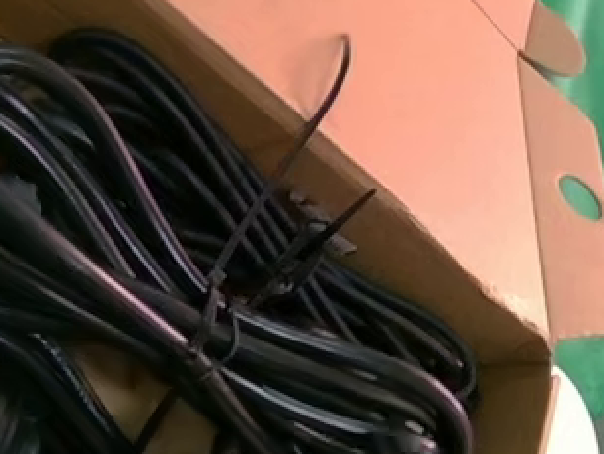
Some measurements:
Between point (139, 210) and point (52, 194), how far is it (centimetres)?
2.4 centimetres.
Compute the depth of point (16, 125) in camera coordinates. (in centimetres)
16.8 centimetres.
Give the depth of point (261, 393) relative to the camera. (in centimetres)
18.2 centimetres.
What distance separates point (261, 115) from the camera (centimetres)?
22.6 centimetres.
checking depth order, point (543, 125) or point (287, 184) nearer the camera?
Point (287, 184).
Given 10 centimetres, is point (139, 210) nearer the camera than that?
No.
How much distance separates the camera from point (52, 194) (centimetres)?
17.4 centimetres.
